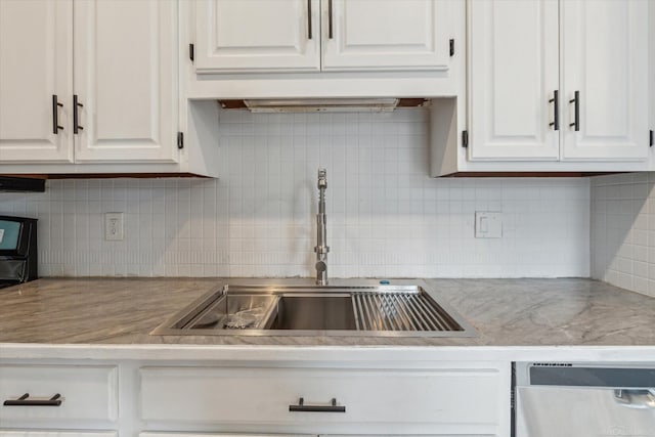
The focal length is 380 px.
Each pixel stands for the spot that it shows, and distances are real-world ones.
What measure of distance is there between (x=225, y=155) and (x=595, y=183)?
149cm

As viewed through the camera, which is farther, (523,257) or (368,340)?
(523,257)

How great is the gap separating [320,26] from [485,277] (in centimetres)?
114

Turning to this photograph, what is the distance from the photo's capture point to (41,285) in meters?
1.46

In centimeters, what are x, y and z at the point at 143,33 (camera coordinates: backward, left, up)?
(-122, 59, 59)

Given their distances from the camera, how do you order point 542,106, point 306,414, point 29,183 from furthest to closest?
point 29,183, point 542,106, point 306,414

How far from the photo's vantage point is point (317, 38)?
3.96 feet

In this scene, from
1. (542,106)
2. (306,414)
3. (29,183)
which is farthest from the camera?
(29,183)

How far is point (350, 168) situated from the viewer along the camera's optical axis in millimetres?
1559

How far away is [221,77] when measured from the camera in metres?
1.23

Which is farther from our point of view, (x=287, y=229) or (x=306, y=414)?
(x=287, y=229)

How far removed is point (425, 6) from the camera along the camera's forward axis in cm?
120

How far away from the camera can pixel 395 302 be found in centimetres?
136

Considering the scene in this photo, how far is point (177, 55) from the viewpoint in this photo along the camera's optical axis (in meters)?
1.23

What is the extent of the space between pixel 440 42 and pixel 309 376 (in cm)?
105

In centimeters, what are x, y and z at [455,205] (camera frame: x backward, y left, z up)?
(-155, -53, 5)

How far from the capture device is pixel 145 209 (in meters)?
1.58

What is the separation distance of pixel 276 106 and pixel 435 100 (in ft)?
1.99

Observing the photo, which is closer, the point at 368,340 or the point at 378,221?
the point at 368,340

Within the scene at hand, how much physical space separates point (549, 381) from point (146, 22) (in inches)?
59.9

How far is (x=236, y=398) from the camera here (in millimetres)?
875

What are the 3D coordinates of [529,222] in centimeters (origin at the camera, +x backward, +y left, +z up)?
(-155, -83, -2)

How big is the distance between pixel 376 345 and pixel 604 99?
1.06 m
